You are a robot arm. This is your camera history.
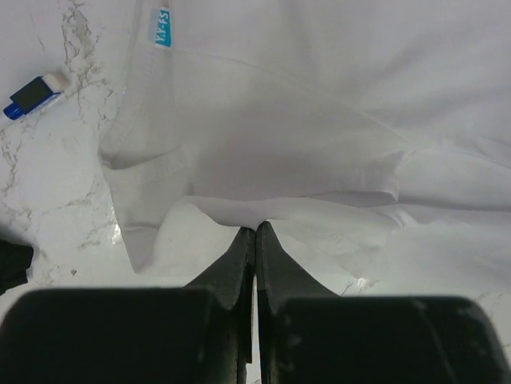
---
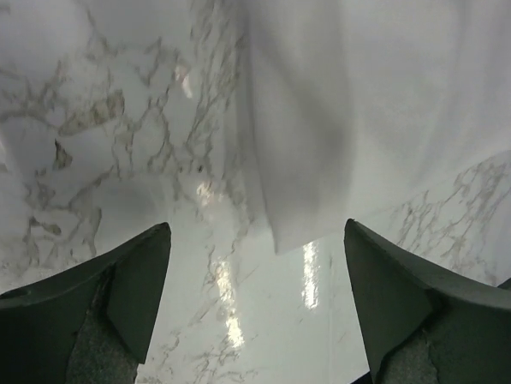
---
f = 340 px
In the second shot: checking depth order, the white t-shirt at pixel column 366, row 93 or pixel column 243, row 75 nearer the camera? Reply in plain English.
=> That would be pixel column 243, row 75.
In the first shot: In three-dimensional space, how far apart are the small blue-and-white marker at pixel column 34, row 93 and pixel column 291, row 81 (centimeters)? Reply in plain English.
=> 16.5 cm
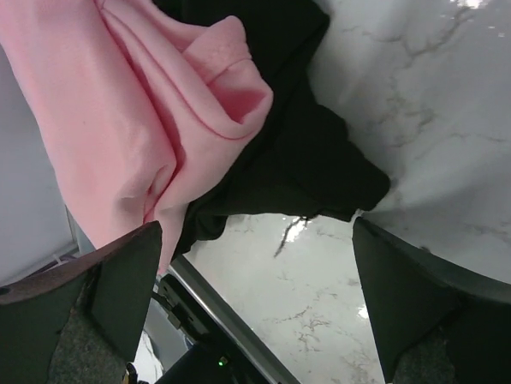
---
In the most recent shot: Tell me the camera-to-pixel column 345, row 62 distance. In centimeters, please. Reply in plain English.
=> Depth: 12.0 cm.
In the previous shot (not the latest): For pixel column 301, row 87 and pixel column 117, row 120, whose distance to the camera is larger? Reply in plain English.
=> The more distant is pixel column 301, row 87.
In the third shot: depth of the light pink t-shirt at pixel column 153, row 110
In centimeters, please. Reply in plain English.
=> About 12.8 cm.
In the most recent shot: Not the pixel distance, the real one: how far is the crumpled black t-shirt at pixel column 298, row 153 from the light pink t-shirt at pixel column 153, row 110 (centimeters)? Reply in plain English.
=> I get 5.8 cm.
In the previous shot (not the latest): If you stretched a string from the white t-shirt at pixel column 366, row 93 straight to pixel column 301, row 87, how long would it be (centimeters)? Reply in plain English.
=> I get 4.0 cm.
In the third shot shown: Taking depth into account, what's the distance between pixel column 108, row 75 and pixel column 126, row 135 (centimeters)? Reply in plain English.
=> Just about 2.4 cm.
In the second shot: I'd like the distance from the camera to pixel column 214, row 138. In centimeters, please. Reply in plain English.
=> Roughly 15.4 cm.
